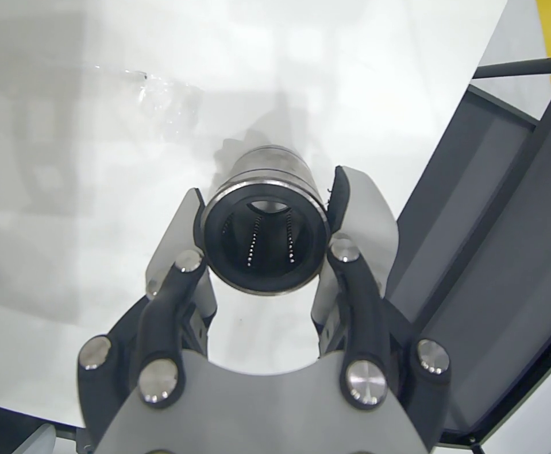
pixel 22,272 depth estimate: 0.190 metres
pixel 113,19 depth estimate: 0.121 metres
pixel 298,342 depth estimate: 0.237 metres
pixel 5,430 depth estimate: 0.505 metres
